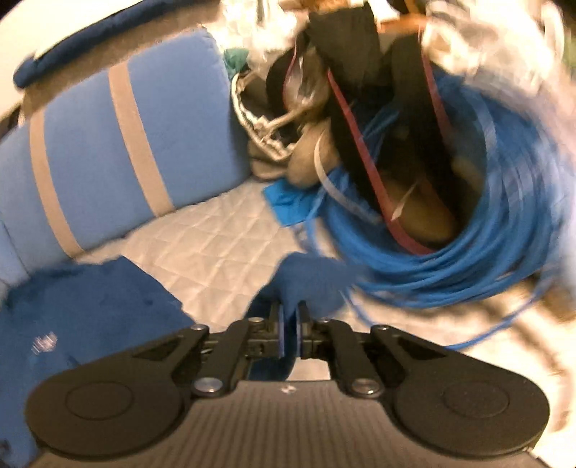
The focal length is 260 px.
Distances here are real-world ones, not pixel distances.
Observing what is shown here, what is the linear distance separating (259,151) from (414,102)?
26.2cm

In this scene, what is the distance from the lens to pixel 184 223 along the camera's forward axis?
1.251 feet

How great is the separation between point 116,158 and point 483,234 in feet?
1.638

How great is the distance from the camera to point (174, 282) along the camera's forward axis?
29.2 centimetres

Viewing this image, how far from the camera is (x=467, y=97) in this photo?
0.193 metres

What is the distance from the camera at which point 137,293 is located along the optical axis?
0.258 meters

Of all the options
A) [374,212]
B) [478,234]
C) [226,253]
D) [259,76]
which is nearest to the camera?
[478,234]

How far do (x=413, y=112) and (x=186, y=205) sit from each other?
374mm

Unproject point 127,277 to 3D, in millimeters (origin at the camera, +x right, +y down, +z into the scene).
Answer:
(-189, 43, 276)

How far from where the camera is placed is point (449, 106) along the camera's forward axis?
209mm

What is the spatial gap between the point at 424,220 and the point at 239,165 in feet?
1.026

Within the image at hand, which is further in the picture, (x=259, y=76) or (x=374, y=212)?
(x=259, y=76)

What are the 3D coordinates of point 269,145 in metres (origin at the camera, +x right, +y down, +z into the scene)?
(-0.025, -0.148, 0.393)

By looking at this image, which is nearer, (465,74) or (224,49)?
(465,74)

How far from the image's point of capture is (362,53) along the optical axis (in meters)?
0.287

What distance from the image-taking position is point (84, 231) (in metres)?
0.383

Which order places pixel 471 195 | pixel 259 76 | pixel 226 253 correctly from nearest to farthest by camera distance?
pixel 471 195, pixel 226 253, pixel 259 76

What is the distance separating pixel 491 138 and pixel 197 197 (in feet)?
1.405

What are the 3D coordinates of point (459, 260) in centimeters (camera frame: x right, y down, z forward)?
(14.7, 1.6, 19.1)

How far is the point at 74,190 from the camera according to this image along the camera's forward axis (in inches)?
13.85

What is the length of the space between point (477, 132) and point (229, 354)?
0.893ft

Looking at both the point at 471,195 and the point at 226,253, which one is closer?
the point at 471,195

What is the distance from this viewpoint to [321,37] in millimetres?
310
